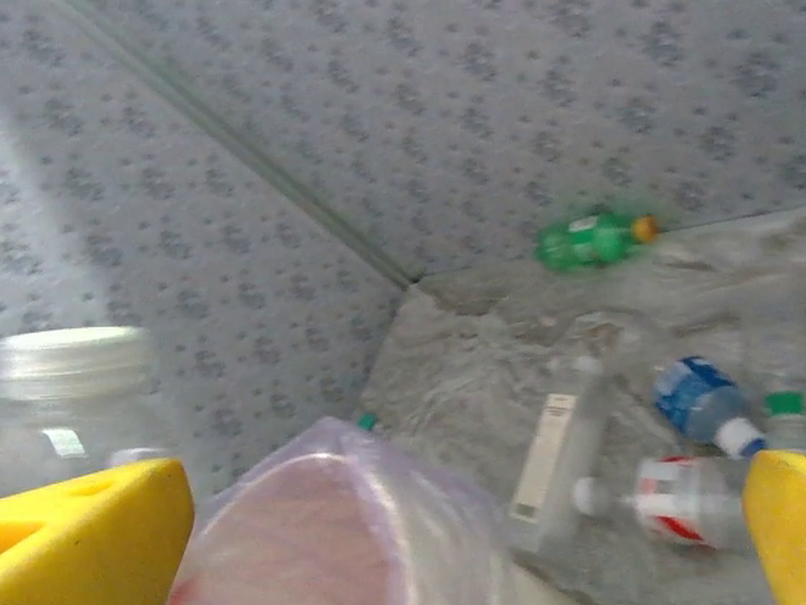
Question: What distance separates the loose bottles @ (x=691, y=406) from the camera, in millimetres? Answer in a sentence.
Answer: In camera coordinates, the loose bottles @ (x=691, y=406) have a depth of 469 millimetres.

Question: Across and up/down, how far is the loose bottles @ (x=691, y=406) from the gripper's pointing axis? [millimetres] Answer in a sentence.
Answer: The sideways and vertical offset from the gripper's axis to the loose bottles @ (x=691, y=406) is 192 millimetres to the right and 232 millimetres down.

